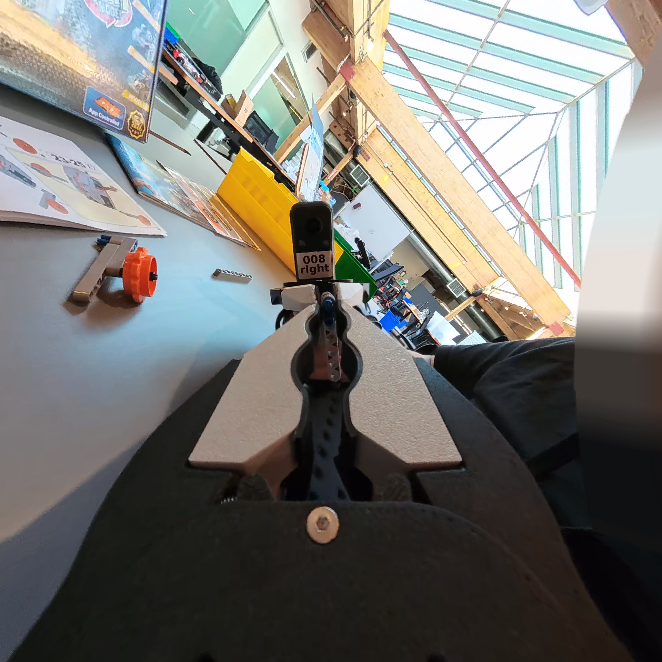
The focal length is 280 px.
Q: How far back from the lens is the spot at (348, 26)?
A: Somewhere near 4707mm.
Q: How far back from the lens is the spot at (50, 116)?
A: Somewhere near 296mm.
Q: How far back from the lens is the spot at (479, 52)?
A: Somewhere near 4957mm.
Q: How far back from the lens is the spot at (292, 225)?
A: Somewhere near 292mm.
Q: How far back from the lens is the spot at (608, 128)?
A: Somewhere near 4357mm.
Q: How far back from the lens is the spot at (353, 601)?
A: Somewhere near 41mm.
